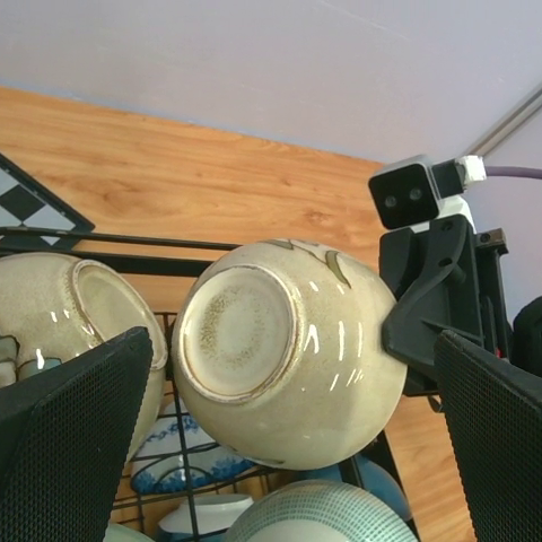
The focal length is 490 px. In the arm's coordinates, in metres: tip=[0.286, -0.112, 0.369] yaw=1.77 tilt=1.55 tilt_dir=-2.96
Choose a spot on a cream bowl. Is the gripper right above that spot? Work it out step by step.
Cream bowl: at (288, 375)
Where the gripper would land: (81, 531)
Error right in the image ~ 0.021 m
Error up in the image ~ 0.010 m
Image right, in the arm's axes = (cos(yaw), sin(yaw)) = (cos(1.77), sin(1.77)) = (-0.198, 0.980)
Image up, in the arm's axes = (-sin(yaw), cos(yaw)) = (-0.980, -0.198)
Move = error right * image right + error up * image up = 0.021 * (-0.198, 0.980) + 0.010 * (-0.980, -0.198) = (-0.014, 0.019) m
Goal = tip + move = (0.286, -0.112) + (-0.014, 0.019) = (0.272, -0.093) m
Distance to move = sqrt((-0.014)**2 + 0.019**2) = 0.024 m
Lined up (within 0.02 m)? 0.024 >= 0.02, so no
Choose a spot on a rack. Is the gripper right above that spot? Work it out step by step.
Rack: at (138, 508)
Where the gripper would land: (81, 531)
Error right in the image ~ 0.043 m
Error up in the image ~ 0.024 m
Image right, in the arm's axes = (cos(yaw), sin(yaw)) = (cos(1.77), sin(1.77)) = (-0.198, 0.980)
Image up, in the arm's axes = (-sin(yaw), cos(yaw)) = (-0.980, -0.198)
Move = error right * image right + error up * image up = 0.043 * (-0.198, 0.980) + 0.024 * (-0.980, -0.198) = (-0.032, 0.037) m
Goal = tip + move = (0.286, -0.112) + (-0.032, 0.037) = (0.254, -0.075) m
Distance to move = sqrt((-0.032)**2 + 0.037**2) = 0.049 m
Lined up (within 0.02 m)? 0.049 >= 0.02, so no
